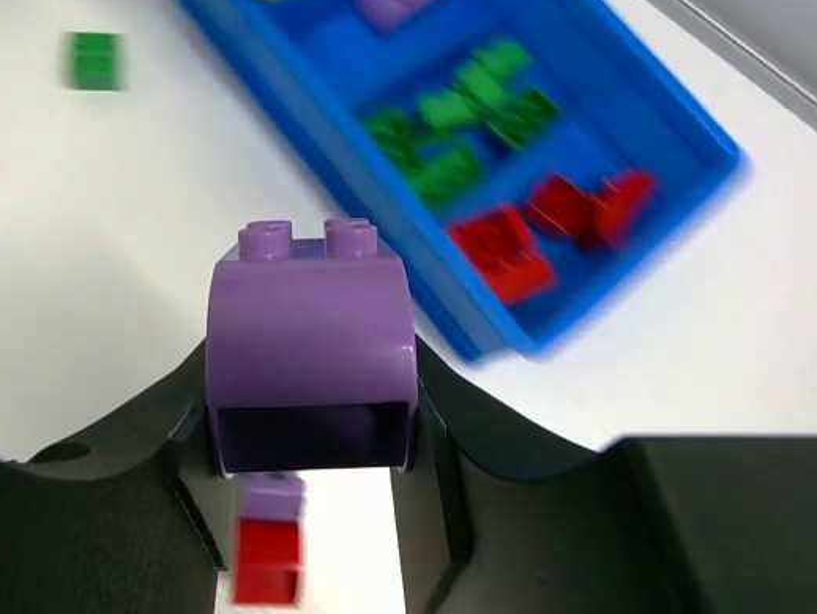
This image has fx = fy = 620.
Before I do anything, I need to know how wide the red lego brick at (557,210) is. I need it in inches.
1.6in.
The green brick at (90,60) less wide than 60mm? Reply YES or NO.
YES.
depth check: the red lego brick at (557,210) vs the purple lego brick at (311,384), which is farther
The red lego brick.
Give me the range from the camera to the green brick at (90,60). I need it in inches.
15.3in.
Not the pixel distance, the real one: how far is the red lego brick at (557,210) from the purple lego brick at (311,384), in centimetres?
34.2cm.
